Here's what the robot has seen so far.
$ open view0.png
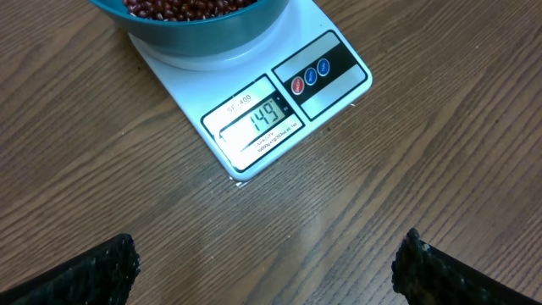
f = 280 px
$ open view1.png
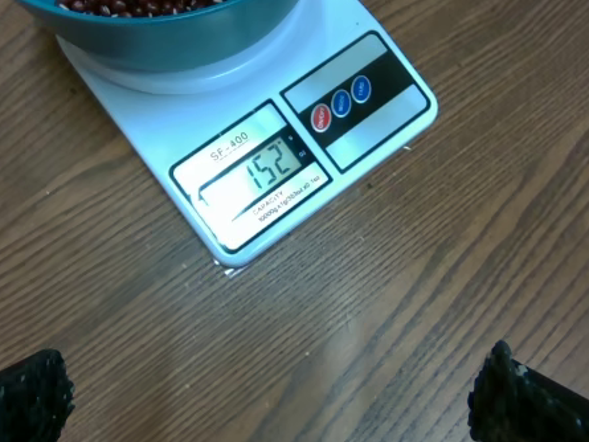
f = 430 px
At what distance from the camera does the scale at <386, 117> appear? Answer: ~239 millimetres
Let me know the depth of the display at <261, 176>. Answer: ~225 millimetres
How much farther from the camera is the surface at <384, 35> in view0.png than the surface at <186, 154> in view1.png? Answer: 46 millimetres
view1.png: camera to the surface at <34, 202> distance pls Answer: ~231 millimetres
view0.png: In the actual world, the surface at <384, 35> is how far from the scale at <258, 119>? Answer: ~155 millimetres
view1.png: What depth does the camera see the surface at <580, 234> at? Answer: ~248 millimetres
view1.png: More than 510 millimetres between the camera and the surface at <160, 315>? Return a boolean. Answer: False
